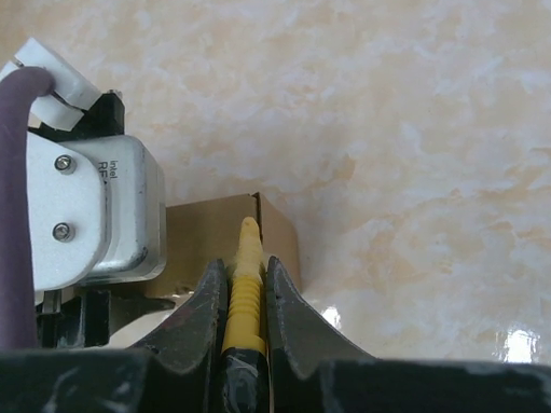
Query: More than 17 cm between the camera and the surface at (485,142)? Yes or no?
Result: yes
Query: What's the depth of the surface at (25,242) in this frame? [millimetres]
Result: Looks like 73 mm.
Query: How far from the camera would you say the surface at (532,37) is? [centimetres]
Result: 30.5 cm from the camera.
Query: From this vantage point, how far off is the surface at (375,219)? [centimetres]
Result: 30.2 cm.
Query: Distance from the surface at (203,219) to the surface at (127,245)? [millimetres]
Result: It's about 118 mm.
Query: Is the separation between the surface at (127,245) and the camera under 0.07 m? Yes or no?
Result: no
